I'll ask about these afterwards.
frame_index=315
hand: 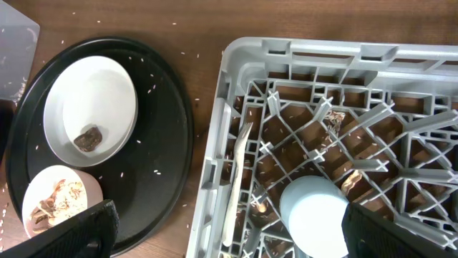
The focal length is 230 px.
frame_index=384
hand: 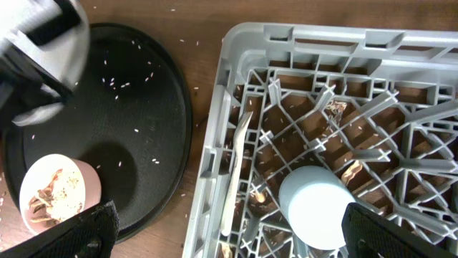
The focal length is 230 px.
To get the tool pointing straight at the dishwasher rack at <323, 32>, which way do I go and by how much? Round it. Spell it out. Nine centimetres right / six centimetres up.
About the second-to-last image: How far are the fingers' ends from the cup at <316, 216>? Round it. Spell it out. Fourteen centimetres.
